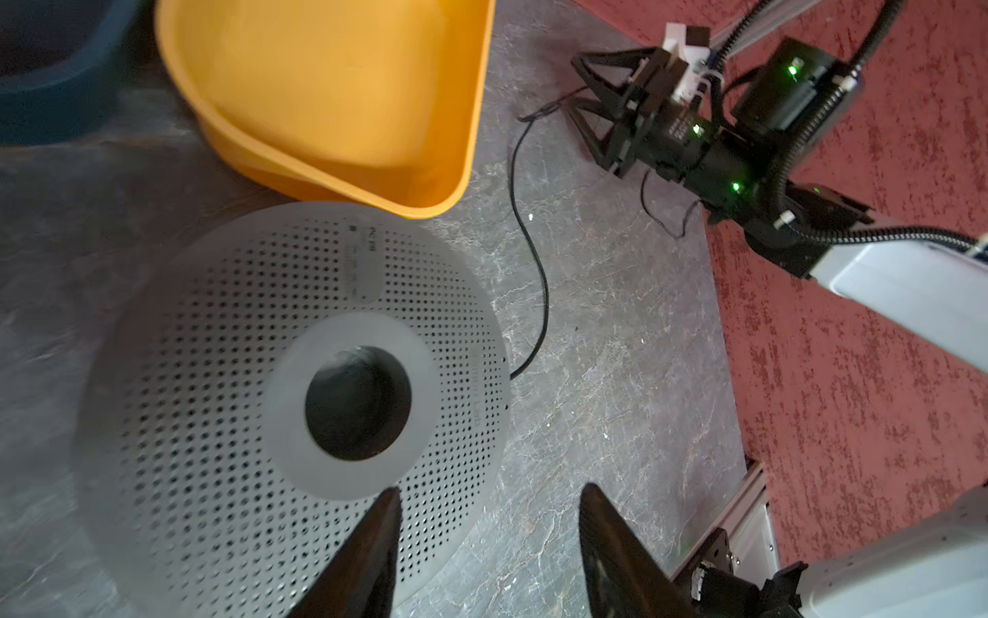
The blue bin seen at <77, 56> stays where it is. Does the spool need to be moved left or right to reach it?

Left.

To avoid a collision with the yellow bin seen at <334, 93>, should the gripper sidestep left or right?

Right.

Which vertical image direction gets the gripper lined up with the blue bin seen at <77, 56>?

Up.

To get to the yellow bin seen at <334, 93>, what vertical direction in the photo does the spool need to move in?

Up.

